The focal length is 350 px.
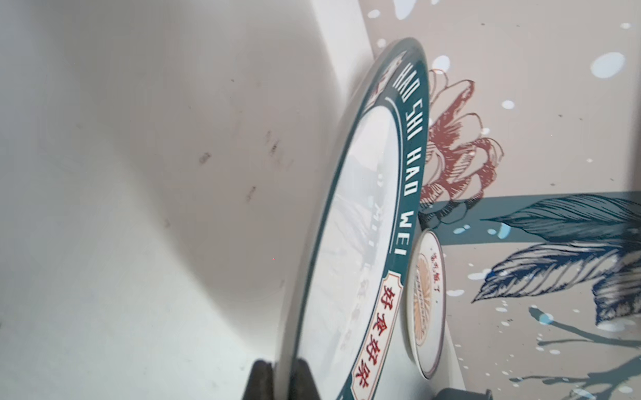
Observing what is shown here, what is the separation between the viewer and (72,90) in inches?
4.58

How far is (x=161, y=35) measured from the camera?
0.488ft

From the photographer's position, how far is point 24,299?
4.12 inches

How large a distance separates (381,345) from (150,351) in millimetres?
134

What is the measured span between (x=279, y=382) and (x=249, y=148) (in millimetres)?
142

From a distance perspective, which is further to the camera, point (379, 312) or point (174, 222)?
point (379, 312)

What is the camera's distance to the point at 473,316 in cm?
67.7

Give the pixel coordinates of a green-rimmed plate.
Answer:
(352, 218)

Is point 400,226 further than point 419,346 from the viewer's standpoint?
No

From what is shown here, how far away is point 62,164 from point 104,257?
0.04 meters

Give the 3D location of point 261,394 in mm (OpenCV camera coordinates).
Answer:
(-14, 41, 81)

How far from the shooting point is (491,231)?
0.53 metres

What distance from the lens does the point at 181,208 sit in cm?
16.0

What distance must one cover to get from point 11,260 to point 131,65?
0.268ft

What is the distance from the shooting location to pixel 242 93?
196 mm

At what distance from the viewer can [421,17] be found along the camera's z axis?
1.203ft

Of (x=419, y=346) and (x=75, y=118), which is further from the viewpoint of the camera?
(x=419, y=346)

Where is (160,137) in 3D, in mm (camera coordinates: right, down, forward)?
(-73, -27, 149)
